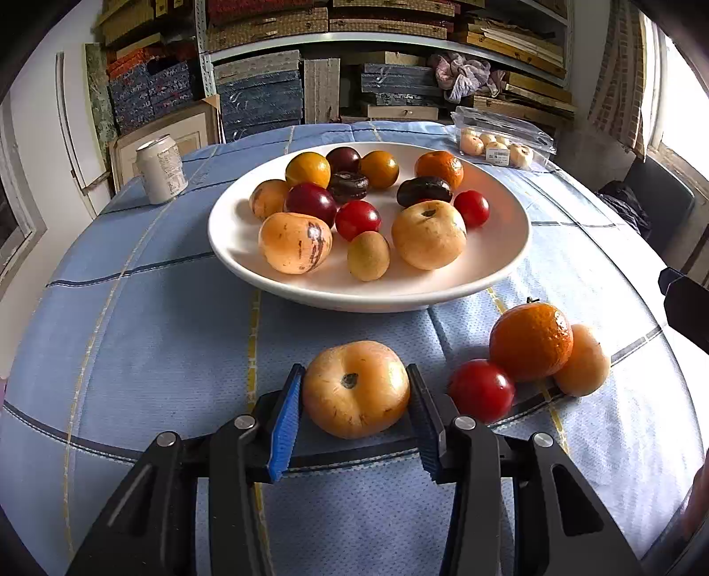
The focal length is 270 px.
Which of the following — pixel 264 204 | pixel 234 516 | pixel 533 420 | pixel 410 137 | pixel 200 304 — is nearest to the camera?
pixel 234 516

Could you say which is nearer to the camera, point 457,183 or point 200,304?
point 200,304

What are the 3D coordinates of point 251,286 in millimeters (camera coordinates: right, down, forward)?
(-72, -11, 179)

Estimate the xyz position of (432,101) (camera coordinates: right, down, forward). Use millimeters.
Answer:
(365, -957, 1007)

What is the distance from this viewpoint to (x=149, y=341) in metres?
0.148

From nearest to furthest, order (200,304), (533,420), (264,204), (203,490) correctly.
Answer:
(203,490), (533,420), (200,304), (264,204)

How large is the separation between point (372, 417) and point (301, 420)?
42 millimetres

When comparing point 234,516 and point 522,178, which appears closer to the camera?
point 234,516

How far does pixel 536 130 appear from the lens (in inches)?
12.45

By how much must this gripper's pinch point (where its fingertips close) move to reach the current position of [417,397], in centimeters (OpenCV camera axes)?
(2.3, 0.1, -3.5)

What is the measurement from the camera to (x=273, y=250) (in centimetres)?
14.5

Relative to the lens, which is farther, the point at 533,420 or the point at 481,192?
the point at 481,192

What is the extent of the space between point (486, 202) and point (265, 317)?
0.621 ft

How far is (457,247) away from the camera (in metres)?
0.152

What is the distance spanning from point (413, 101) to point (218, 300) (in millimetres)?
1304

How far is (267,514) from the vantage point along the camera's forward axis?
0.089 metres

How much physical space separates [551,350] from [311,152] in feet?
0.703

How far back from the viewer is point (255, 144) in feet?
1.372

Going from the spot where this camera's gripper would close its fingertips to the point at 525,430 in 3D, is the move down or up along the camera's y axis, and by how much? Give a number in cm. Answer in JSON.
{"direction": "down", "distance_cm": 3.2}

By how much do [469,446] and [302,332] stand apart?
11.1 centimetres

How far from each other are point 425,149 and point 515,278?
0.610 feet

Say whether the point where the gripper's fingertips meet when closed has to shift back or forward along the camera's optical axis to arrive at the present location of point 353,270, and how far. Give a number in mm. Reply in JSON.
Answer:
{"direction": "forward", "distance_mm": 26}

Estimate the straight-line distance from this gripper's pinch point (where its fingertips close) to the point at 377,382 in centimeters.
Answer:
3.1

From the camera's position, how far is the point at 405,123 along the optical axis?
46.1 centimetres

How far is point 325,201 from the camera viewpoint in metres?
0.182

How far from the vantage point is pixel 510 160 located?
349 mm

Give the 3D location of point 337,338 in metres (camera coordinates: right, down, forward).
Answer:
(-0.010, 0.021, 0.151)
